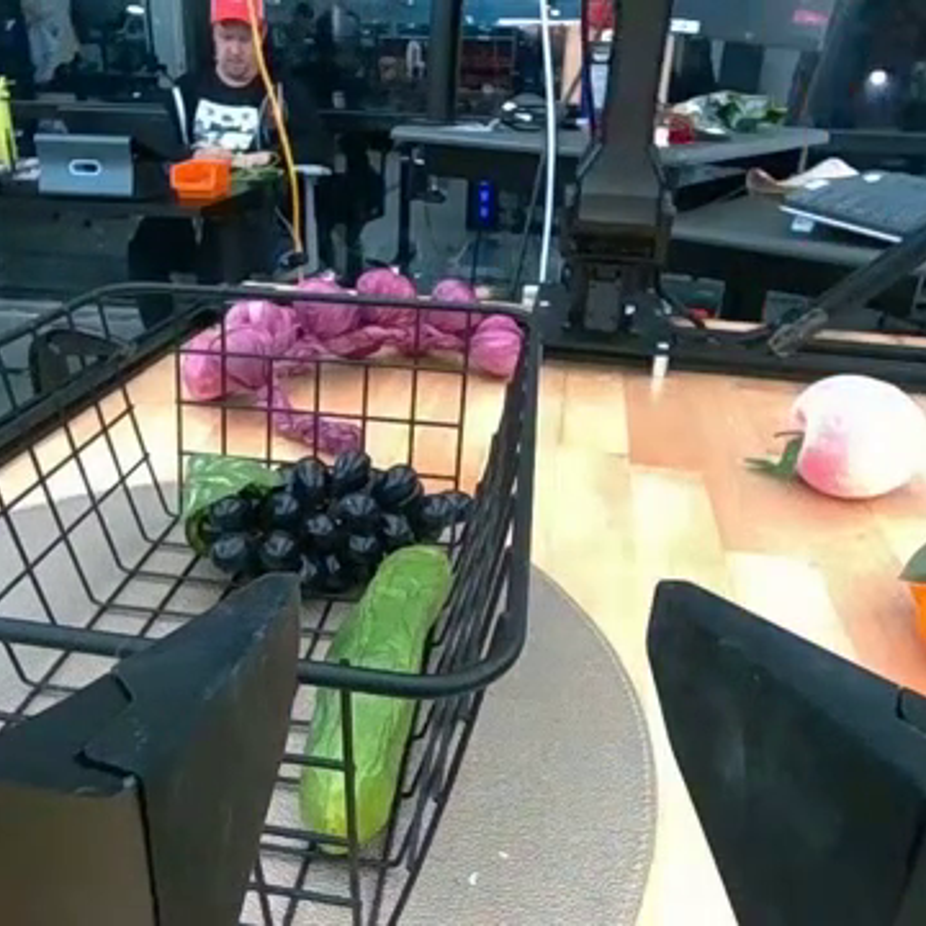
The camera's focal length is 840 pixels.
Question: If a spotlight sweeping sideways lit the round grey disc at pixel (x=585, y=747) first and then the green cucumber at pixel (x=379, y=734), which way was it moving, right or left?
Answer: left

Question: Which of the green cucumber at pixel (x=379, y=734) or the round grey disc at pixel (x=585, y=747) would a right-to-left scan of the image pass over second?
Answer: the green cucumber

